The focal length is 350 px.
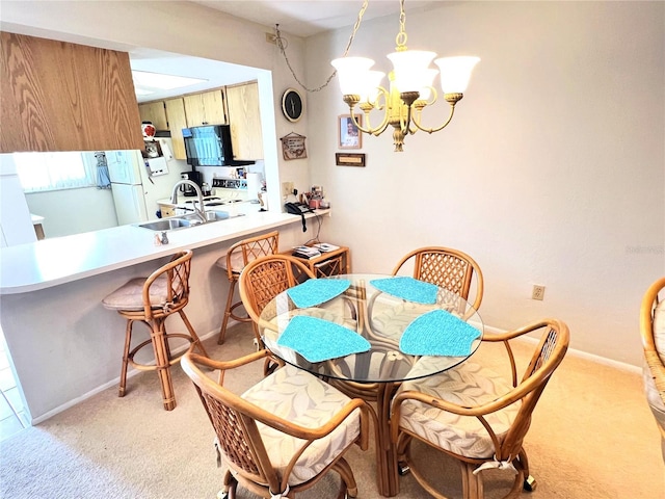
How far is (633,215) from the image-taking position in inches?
81.1

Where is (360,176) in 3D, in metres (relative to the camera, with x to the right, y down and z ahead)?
(0.24, -0.65, 3.09)

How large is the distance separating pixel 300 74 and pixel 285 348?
2.60 metres

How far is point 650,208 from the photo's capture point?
6.58 ft

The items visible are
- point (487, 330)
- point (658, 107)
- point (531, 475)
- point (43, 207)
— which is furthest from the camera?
point (43, 207)

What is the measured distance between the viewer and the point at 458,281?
2188 mm

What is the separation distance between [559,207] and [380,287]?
4.37 feet

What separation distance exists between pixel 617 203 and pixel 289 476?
232 centimetres

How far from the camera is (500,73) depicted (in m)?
2.29

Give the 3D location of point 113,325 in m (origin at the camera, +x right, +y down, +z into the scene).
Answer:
(-1.42, 0.49, 2.25)

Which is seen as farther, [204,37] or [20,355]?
[204,37]

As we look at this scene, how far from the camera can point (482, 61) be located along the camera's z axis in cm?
233

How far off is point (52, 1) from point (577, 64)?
9.42 ft

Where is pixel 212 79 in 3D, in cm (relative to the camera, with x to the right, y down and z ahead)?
(-116, -164, 336)

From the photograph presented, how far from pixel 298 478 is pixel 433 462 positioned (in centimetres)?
83

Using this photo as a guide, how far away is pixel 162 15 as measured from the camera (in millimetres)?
2139

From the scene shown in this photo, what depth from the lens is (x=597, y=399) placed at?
2.04m

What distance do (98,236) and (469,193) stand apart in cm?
276

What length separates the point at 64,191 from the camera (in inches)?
196

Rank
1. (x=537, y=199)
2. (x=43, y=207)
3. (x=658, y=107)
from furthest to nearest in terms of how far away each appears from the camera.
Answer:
1. (x=43, y=207)
2. (x=537, y=199)
3. (x=658, y=107)

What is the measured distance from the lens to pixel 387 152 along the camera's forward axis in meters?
2.88

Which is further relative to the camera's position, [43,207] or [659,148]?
[43,207]

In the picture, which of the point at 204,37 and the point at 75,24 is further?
the point at 204,37
